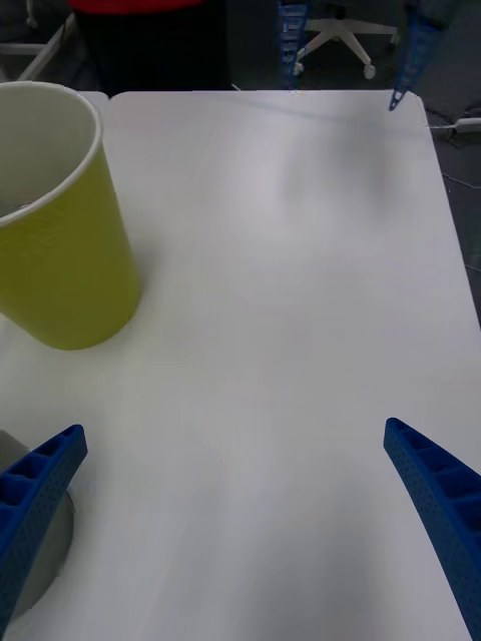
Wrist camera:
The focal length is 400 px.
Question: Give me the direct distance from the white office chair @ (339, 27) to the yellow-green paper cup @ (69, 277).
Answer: around 250.0 centimetres

